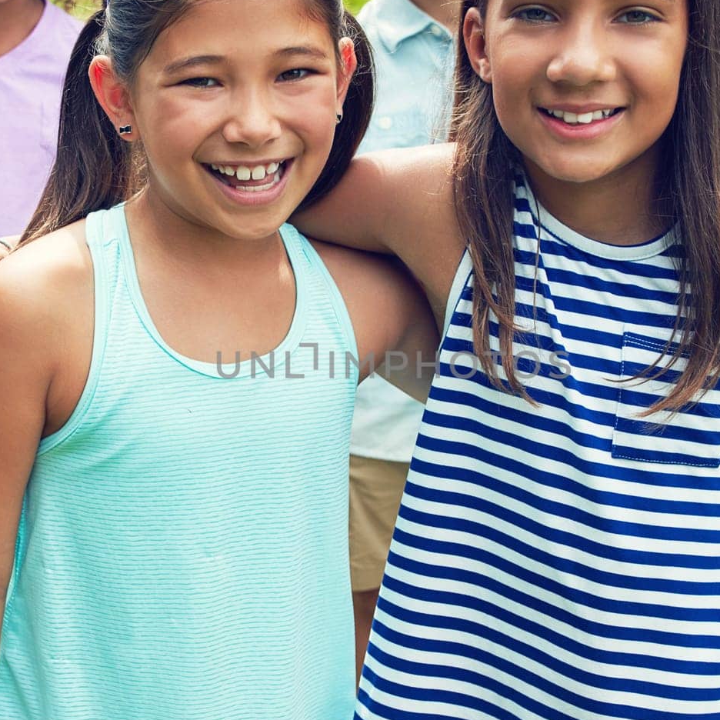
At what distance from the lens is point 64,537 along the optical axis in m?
1.86

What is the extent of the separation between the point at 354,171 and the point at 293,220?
4.4 inches

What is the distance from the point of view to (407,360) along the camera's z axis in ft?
7.04

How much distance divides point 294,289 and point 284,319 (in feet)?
0.20

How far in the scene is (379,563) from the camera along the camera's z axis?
126 inches

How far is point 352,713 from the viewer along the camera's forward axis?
2069 mm

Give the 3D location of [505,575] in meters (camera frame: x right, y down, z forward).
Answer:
(0.19, 0.29, 1.94)

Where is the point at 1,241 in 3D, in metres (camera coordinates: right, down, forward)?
(-0.52, -0.17, 2.10)

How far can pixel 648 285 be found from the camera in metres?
1.89

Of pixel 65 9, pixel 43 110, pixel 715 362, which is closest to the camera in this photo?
pixel 715 362

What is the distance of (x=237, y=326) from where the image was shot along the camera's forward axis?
75.4 inches

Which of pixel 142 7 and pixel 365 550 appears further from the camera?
pixel 365 550

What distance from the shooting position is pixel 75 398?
5.95ft

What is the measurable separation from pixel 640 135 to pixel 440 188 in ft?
0.98

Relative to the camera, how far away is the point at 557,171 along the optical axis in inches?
73.4

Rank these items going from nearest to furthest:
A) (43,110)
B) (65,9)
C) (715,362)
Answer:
(715,362) < (43,110) < (65,9)

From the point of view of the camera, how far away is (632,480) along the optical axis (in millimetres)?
1858

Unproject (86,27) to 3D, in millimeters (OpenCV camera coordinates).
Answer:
(-390, -475, 2085)

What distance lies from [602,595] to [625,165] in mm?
571

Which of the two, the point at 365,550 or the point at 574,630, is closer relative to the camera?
the point at 574,630

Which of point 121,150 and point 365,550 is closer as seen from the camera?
point 121,150

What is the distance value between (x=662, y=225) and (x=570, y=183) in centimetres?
14

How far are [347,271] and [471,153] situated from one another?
24cm
